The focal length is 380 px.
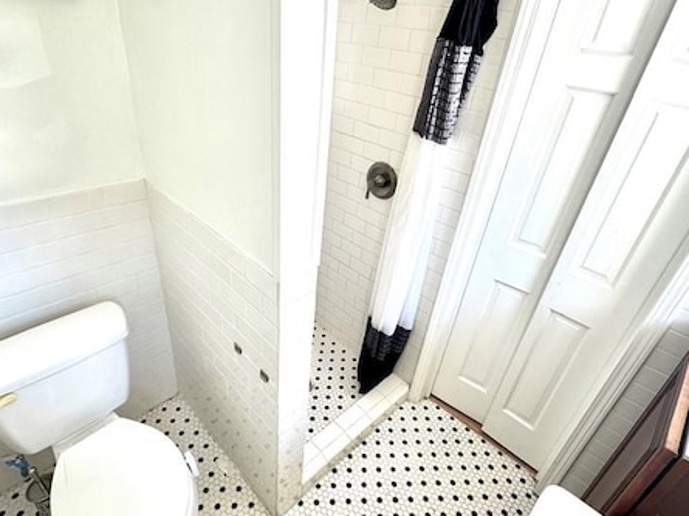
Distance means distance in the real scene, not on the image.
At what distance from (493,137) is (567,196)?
1.00ft

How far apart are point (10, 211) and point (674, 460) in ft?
5.74

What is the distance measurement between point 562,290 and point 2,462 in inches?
81.7

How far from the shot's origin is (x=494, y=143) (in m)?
1.25

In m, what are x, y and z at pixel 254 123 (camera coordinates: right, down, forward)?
(-0.18, -0.28, 0.77)

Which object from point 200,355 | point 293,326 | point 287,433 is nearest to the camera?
point 293,326

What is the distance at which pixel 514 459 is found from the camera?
1.73 meters

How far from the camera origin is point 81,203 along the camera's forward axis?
1.17m

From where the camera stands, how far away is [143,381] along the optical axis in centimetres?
163

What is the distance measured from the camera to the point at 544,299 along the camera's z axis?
1.38 metres

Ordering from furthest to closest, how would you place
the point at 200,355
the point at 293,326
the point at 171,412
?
1. the point at 171,412
2. the point at 200,355
3. the point at 293,326

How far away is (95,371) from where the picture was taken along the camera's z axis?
3.91 feet

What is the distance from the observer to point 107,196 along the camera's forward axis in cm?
122

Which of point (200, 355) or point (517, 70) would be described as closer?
point (517, 70)

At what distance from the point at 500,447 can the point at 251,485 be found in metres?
1.12

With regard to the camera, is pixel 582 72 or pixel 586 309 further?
pixel 586 309

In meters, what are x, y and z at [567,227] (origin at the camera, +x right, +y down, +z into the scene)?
(0.74, -0.10, 1.28)

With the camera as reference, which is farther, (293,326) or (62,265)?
(62,265)

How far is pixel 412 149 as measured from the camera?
1342mm

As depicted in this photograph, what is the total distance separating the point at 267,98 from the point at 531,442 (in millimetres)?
1706

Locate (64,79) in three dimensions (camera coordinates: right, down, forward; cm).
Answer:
(-79, -50, 103)

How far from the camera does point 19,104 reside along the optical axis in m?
0.98

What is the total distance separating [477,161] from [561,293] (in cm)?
54
